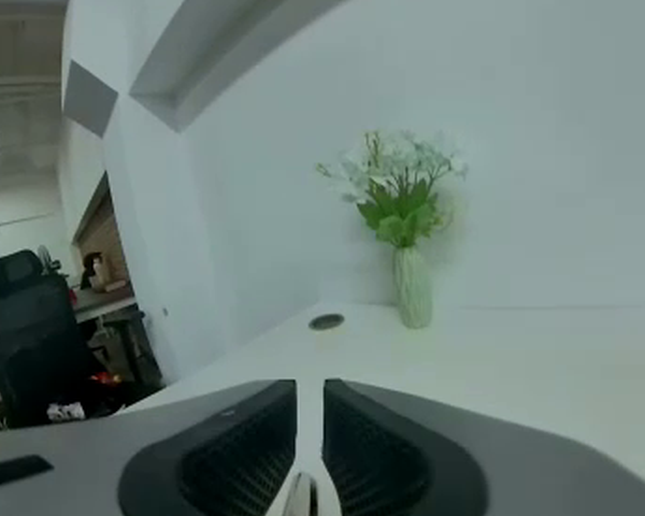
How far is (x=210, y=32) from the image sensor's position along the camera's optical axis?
59.1 cm

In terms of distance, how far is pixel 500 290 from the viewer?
40.2 centimetres

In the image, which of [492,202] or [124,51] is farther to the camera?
[124,51]

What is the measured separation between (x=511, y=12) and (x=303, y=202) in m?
0.50

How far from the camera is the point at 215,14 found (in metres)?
0.53

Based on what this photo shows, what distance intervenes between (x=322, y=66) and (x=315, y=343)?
0.51 m

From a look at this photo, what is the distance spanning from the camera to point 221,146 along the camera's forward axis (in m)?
0.74

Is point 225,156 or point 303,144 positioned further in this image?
point 225,156

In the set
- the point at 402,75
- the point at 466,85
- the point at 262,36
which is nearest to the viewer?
the point at 466,85

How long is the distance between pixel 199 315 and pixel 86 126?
3.171ft

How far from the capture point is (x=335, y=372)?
1.202 ft

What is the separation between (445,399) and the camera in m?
0.27

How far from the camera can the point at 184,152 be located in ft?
2.91

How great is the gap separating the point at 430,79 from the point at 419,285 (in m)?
0.32

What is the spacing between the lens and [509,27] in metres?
0.28

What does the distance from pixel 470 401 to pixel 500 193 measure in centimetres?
28.3

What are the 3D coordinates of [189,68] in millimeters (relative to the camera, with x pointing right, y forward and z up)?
(-418, 728, 595)

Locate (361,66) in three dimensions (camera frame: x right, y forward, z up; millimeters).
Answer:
(71, 433, 336)

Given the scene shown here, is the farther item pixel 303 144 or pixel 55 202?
pixel 55 202

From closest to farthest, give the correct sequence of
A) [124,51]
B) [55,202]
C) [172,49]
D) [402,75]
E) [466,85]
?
[466,85] < [402,75] < [172,49] < [124,51] < [55,202]

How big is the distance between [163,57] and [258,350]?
2.710 feet

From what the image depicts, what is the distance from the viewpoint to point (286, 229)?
0.66 metres

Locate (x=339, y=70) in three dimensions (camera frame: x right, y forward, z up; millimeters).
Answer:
(33, 461, 348)
